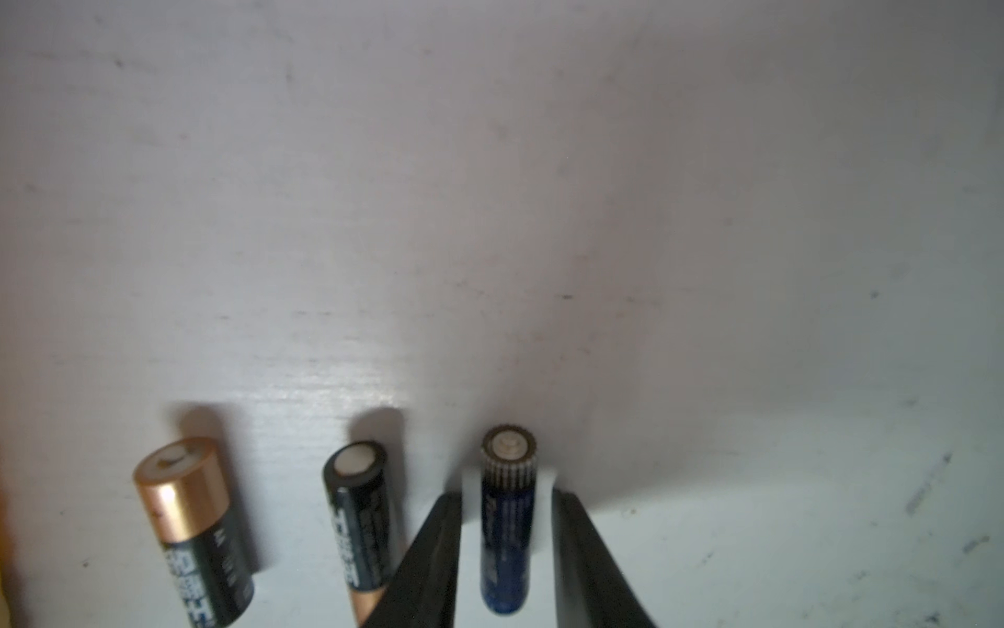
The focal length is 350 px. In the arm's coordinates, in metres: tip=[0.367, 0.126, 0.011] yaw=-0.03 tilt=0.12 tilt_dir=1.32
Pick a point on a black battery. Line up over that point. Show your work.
Black battery: pixel (361, 516)
Spot straight below the gripper: (502, 512)
Error right in the picture ≈ -0.031 m
Error up in the picture ≈ 0.014 m
Picture right, in the arm's axes = (cos(yaw), sin(yaw)) = (cos(-0.03), sin(-0.03)) = (1.000, -0.030)
Picture up, in the arm's axes = (-sin(yaw), cos(yaw)) = (0.030, 1.000)
Move = error right * picture right + error up * picture up = -0.031 * (1.000, -0.030) + 0.014 * (0.030, 1.000) = (-0.031, 0.015) m
Goal = tip + move = (0.367, 0.126) + (-0.031, 0.015) = (0.336, 0.141) m
Length of the move = sqrt((-0.031)^2 + 0.015^2) = 0.034 m
Lined up before the move (within 0.02 m)? 0.034 >= 0.02, so no
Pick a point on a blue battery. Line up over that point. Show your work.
Blue battery: pixel (504, 543)
Spot straight below the gripper: (502, 512)
Error right in the picture ≈ 0.001 m
Error up in the picture ≈ 0.006 m (as if seen from straight overhead; perspective puts the point's pixel below the landing spot)
Picture right, in the arm's axes = (cos(yaw), sin(yaw)) = (cos(-0.03), sin(-0.03)) = (1.000, -0.030)
Picture up, in the arm's axes = (-sin(yaw), cos(yaw)) = (0.030, 1.000)
Move = error right * picture right + error up * picture up = 0.001 * (1.000, -0.030) + 0.006 * (0.030, 1.000) = (0.001, 0.006) m
Goal = tip + move = (0.367, 0.126) + (0.001, 0.006) = (0.368, 0.132) m
Length of the move = sqrt(0.001^2 + 0.006^2) = 0.006 m
Lined up before the move (within 0.02 m)? 0.006 < 0.02, so yes
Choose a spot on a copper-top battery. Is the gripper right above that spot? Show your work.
Copper-top battery: pixel (191, 522)
Spot straight below the gripper: (502, 512)
Error right in the picture ≈ -0.069 m
Error up in the picture ≈ 0.013 m (as if seen from straight overhead; perspective puts the point's pixel below the landing spot)
Picture right, in the arm's axes = (cos(yaw), sin(yaw)) = (cos(-0.03), sin(-0.03)) = (1.000, -0.030)
Picture up, in the arm's axes = (-sin(yaw), cos(yaw)) = (0.030, 1.000)
Move = error right * picture right + error up * picture up = -0.069 * (1.000, -0.030) + 0.013 * (0.030, 1.000) = (-0.069, 0.015) m
Goal = tip + move = (0.367, 0.126) + (-0.069, 0.015) = (0.298, 0.141) m
Length of the move = sqrt((-0.069)^2 + 0.015^2) = 0.071 m
Lined up (within 0.02 m)? 0.071 >= 0.02, so no
